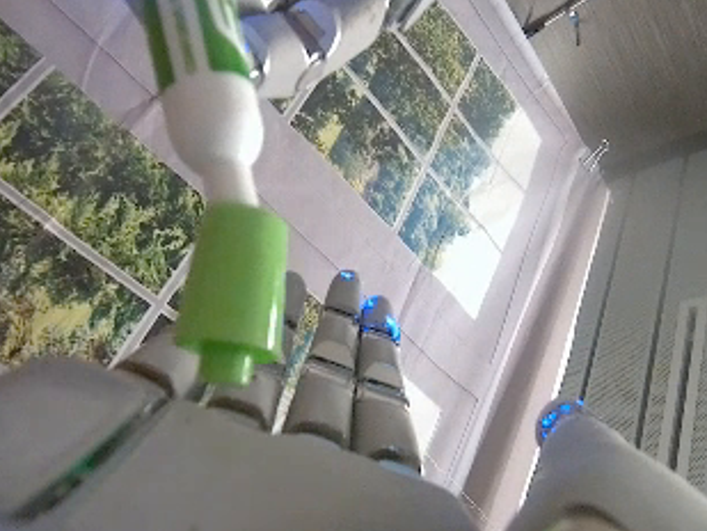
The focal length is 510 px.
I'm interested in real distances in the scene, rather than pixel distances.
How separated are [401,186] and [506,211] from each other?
0.863 ft

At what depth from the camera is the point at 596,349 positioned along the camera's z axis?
1684mm

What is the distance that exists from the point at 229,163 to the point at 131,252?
46.6 centimetres

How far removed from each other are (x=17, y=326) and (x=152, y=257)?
0.131m

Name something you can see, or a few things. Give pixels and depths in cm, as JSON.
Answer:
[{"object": "marker", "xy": [177, 3], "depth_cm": 9.6}]

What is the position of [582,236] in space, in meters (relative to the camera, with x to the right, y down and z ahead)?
(0.494, -0.054, 1.098)

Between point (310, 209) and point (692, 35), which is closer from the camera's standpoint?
point (310, 209)

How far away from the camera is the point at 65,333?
0.470 meters

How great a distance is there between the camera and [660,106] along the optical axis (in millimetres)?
1783

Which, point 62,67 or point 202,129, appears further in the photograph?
point 62,67

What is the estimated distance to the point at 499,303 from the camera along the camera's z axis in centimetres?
86.8

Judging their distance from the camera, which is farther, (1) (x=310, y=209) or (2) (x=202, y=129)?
(1) (x=310, y=209)

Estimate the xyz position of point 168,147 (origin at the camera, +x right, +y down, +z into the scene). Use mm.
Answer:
(-196, -113, 562)

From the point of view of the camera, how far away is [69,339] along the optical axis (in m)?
0.471

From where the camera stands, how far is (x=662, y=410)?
143.3cm

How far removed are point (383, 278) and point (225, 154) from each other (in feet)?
2.042

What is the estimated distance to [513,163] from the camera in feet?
3.183

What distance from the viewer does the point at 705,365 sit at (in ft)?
4.661
